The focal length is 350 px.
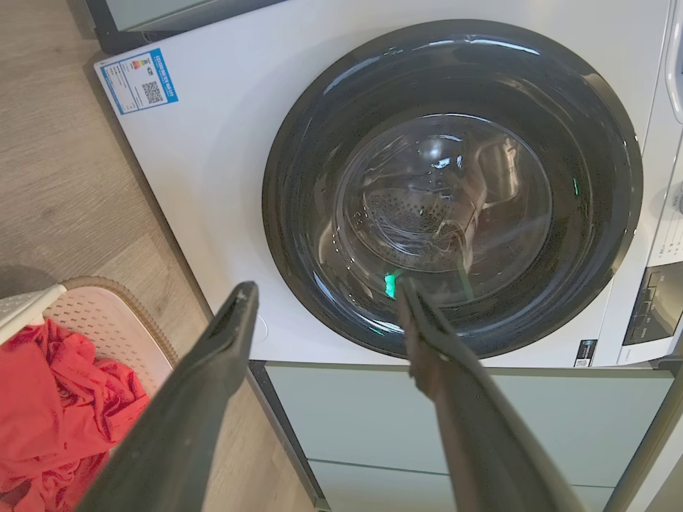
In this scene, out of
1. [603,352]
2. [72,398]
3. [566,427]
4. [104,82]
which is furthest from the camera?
[566,427]

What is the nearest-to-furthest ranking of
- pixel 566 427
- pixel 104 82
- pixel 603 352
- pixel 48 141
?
pixel 48 141 → pixel 104 82 → pixel 603 352 → pixel 566 427

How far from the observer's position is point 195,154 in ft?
1.692

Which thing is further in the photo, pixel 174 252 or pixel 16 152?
pixel 174 252

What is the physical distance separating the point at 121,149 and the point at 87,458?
44.8cm

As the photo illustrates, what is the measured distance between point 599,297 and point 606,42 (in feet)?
1.156

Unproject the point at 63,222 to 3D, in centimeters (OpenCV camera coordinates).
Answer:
(-37.8, -4.6, 45.8)

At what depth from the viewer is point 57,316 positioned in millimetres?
398

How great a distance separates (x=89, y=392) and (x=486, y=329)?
21.65 inches

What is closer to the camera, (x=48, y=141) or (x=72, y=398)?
(x=72, y=398)

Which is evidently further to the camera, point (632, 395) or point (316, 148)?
point (632, 395)

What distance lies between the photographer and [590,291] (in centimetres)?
48.4

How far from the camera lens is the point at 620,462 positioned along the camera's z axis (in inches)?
30.11

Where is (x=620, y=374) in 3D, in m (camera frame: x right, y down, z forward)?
(0.498, 0.213, 0.620)

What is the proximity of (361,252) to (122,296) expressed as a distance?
32.9 centimetres

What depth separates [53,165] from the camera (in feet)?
1.466

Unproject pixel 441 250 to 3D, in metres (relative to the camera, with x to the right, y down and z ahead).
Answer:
(0.154, -0.008, 0.544)

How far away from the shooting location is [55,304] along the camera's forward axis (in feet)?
1.260

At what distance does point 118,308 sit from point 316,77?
358mm

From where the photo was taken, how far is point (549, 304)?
0.512m

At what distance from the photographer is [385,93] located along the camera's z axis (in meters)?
0.399

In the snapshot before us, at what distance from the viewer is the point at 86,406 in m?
0.400

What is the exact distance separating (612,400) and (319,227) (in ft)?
2.114
